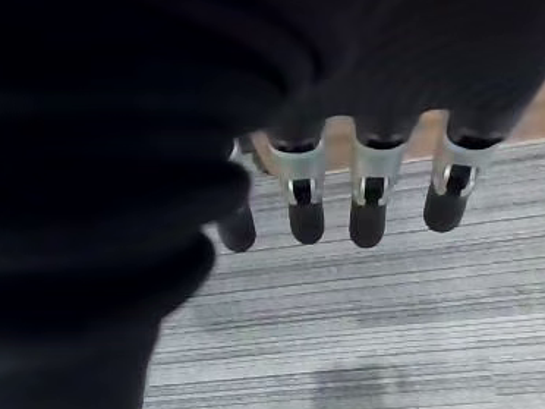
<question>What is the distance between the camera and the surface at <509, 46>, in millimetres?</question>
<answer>82</answer>
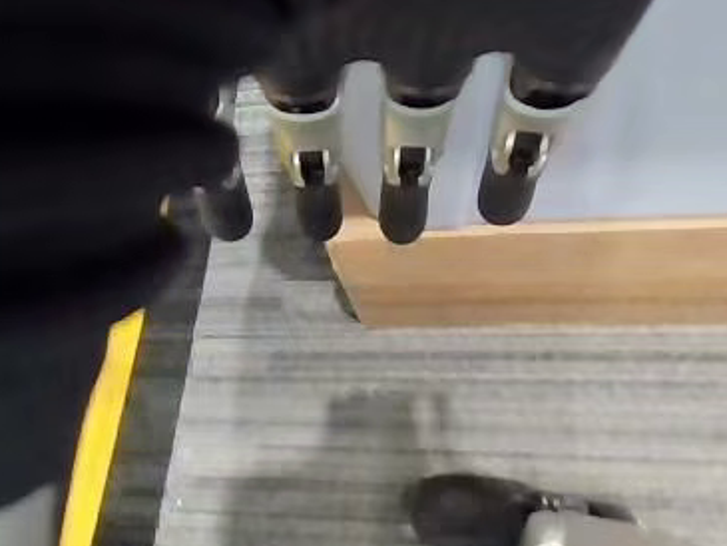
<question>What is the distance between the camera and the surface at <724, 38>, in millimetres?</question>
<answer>250</answer>
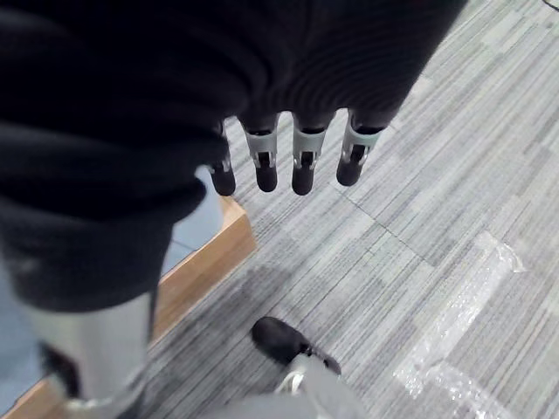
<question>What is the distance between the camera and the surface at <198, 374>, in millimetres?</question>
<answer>530</answer>
